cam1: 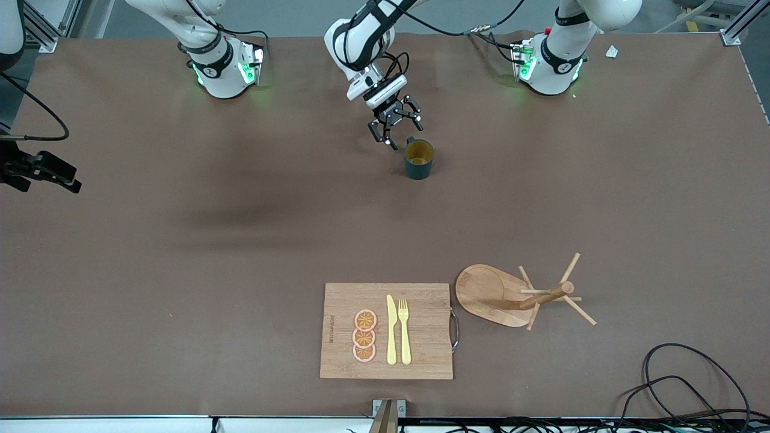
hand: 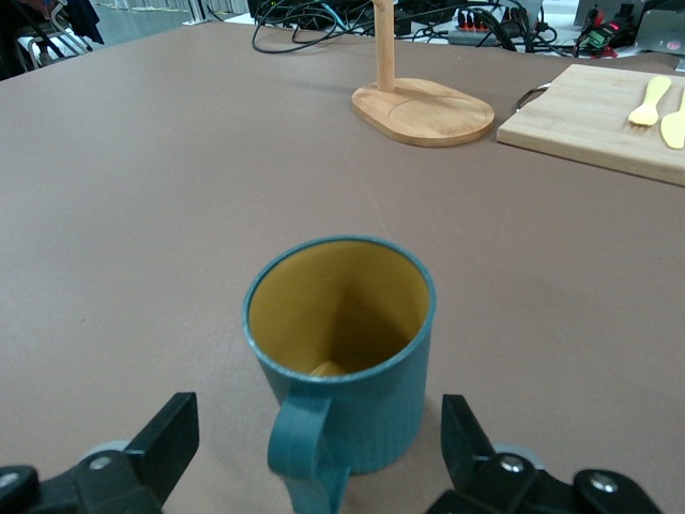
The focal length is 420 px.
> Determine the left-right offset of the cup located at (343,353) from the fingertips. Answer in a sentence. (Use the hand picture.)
Relative to the jaws, the side-to-side position of the cup located at (343,353) is 0.8 centimeters right.
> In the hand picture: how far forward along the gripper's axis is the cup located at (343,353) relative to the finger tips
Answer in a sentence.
The gripper's remaining advance to be level with the cup located at (343,353) is 10.1 centimeters.
